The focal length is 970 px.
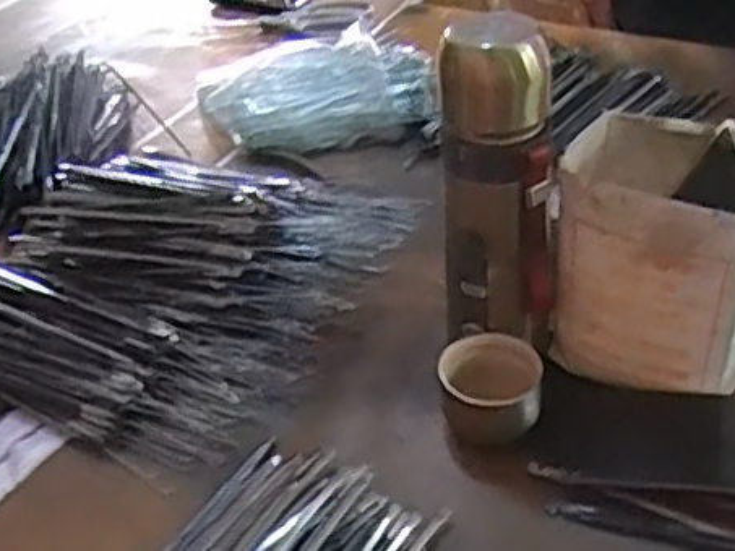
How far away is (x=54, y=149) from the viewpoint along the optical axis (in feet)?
2.869

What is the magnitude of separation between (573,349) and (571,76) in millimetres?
393

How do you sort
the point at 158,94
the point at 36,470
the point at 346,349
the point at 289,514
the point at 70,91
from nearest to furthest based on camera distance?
the point at 289,514 → the point at 36,470 → the point at 346,349 → the point at 70,91 → the point at 158,94

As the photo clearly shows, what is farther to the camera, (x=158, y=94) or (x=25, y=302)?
(x=158, y=94)

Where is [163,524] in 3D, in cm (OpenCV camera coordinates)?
(-12.1, 14.8, 57.7)

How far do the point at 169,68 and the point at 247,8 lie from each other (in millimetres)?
120

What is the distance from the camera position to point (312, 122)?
89.0 centimetres

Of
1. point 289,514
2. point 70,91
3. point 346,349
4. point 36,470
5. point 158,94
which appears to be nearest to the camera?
point 289,514

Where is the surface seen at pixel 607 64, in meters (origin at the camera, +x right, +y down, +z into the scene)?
(0.235, -0.207, 0.940)

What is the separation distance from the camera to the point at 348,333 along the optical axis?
69.8 centimetres

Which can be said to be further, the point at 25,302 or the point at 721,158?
the point at 25,302

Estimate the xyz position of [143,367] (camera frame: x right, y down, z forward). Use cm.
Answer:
(-14.7, 6.0, 64.0)

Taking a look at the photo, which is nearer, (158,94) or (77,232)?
(77,232)

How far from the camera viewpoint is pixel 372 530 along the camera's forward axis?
0.550 metres

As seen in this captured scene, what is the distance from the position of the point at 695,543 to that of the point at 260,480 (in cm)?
25.8

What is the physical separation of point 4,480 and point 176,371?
12.5cm

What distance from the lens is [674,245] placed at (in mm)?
532

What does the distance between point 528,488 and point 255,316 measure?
0.221 metres

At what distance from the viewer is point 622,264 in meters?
0.560

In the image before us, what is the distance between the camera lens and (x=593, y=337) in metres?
0.610

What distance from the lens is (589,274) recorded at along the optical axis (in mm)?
580

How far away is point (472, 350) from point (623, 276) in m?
0.113

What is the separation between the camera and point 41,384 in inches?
26.04
